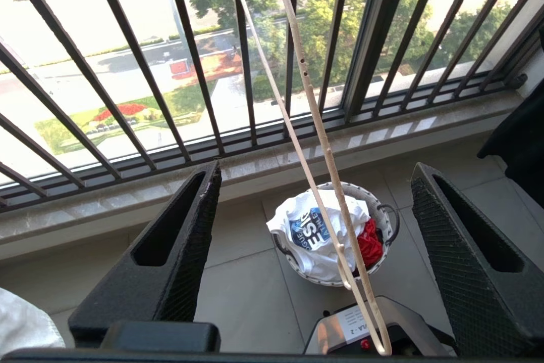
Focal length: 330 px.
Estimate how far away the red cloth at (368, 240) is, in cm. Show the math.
Real size ≈ 12.5 cm
Endpoints: (364, 225), (375, 262)
Size in pixels = sqrt((375 - 364)^2 + (262 - 225)^2) = 39 px
Distance = focal length * real size / size in pixels = 330 * 12.5 / 39 = 105.8 cm
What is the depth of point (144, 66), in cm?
80.4
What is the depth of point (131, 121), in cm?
99.0
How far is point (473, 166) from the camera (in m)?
1.625
